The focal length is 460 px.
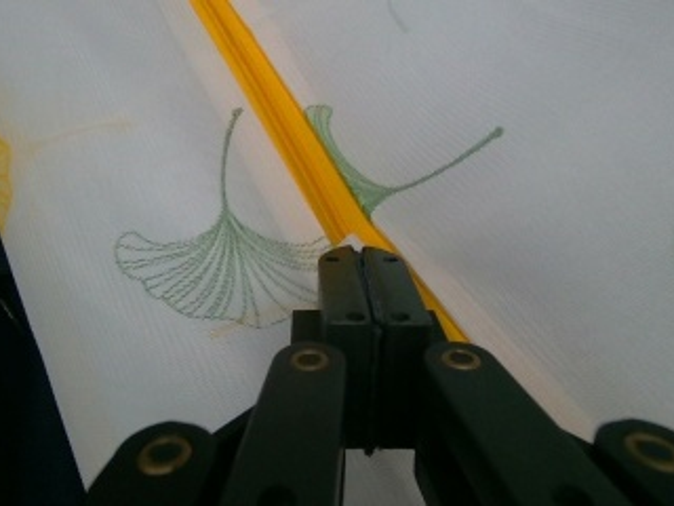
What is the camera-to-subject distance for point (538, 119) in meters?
0.132

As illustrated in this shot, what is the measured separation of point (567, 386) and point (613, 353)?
14 mm

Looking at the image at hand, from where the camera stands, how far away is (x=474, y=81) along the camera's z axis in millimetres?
134

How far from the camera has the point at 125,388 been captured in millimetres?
114

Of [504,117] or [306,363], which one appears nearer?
[306,363]

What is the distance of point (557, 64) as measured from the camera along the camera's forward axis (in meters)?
0.136

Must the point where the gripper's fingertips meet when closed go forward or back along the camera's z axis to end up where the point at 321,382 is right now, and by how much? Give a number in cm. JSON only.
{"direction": "back", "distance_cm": 4.8}

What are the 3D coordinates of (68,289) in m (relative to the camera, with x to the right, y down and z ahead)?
(-0.074, 0.010, 0.123)

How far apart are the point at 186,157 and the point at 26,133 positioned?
5.3 centimetres

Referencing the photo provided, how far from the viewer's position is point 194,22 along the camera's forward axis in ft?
0.484

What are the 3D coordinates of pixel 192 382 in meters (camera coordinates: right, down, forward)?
(-0.036, 0.033, 0.114)

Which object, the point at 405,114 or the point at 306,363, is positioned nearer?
the point at 306,363

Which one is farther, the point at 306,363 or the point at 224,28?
the point at 224,28

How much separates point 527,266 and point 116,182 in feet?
0.385

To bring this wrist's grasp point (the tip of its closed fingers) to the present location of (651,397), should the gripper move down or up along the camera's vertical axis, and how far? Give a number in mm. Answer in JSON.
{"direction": "down", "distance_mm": 26}

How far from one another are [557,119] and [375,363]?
0.314 ft

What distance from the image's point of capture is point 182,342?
0.117 m

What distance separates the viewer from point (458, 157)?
0.425 feet

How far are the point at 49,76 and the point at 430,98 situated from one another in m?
0.121

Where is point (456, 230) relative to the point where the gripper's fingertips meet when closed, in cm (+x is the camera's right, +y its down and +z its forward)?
(2.8, -1.5, 1.4)

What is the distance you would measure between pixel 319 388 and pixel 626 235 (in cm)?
10.2

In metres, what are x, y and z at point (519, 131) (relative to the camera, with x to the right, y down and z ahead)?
(0.051, -0.034, 0.131)

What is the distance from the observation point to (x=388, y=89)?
13.4 centimetres

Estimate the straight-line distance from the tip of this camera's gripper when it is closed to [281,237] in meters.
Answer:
0.026

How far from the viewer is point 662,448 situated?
2.25 inches
